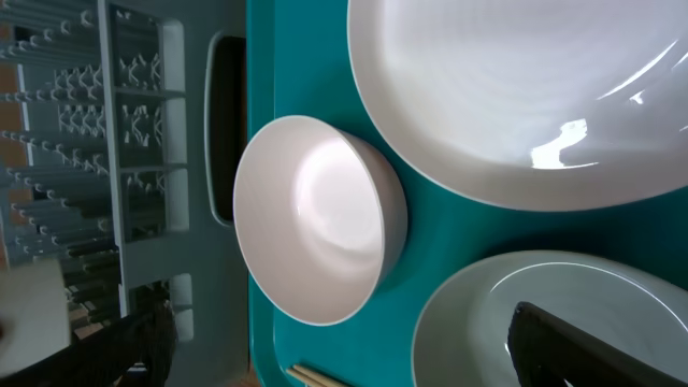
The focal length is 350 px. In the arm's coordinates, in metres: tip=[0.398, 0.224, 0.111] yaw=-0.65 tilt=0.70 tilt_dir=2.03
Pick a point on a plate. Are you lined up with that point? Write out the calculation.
Plate: at (516, 97)
Spot straight below the gripper: (472, 234)
Offset right in the picture ≈ 0.017 m
Offset up in the picture ≈ 0.070 m
Picture right, in the arm's axes = (cos(yaw), sin(yaw)) = (cos(-0.65), sin(-0.65)) = (0.796, -0.605)
Picture up, in the arm's axes = (-sin(yaw), cos(yaw)) = (0.605, 0.796)
Move = offset right × picture right + offset up × picture up = 0.017 × (0.796, -0.605) + 0.070 × (0.605, 0.796) = (0.056, 0.045) m
Goal = tip + move = (0.398, 0.224) + (0.056, 0.045) = (0.454, 0.269) m
Distance to move = √(0.056² + 0.045²) = 0.072 m
Lined up (within 0.02 m)? 0.072 ≥ 0.02, so no
